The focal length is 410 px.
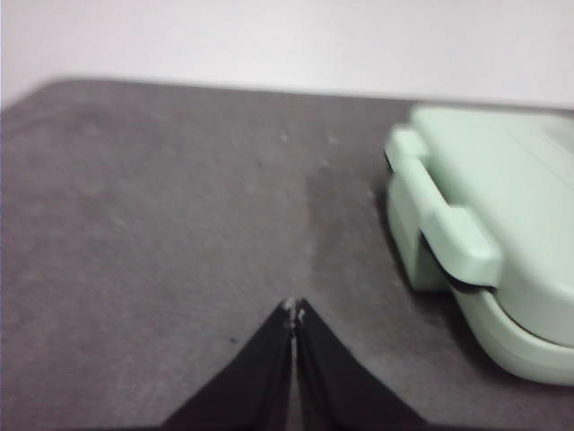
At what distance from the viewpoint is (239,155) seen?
0.471 meters

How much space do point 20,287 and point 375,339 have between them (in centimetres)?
23.9

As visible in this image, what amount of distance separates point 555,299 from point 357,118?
0.452 m

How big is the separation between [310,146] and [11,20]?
0.507 meters

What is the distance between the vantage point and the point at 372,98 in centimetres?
69.1

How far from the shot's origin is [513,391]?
0.237 meters

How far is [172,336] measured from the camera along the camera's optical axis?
0.827 ft

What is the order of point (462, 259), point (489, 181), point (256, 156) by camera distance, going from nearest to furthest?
point (462, 259)
point (489, 181)
point (256, 156)

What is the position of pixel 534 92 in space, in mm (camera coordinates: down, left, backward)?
(-215, -417, -710)

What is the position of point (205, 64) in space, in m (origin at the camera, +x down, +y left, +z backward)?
(-0.246, 0.142, -0.661)

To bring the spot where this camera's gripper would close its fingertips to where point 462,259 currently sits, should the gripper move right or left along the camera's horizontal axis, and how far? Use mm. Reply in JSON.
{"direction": "right", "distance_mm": 90}

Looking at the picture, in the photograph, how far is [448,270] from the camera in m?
0.227

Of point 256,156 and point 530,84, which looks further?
point 530,84

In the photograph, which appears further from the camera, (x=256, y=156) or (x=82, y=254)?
(x=256, y=156)

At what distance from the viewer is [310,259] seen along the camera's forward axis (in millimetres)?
323

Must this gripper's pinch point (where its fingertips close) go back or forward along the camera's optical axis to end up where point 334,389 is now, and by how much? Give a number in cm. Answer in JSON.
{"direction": "back", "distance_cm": 4.9}

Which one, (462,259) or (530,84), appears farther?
(530,84)

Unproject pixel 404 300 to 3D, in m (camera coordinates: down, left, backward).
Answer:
(0.061, -0.079, -0.293)

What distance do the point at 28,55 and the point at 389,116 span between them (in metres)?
0.573

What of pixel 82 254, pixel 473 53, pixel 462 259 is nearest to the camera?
pixel 462 259

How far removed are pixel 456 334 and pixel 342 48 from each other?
52.1 centimetres

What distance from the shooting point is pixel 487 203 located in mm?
244

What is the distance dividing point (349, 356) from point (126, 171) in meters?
0.388

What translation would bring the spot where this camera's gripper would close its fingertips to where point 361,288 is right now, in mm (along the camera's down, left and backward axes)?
(24, -49, -177)

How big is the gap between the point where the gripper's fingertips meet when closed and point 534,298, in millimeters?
134

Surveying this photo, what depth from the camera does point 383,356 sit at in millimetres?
252

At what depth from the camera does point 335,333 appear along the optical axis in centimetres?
26.4
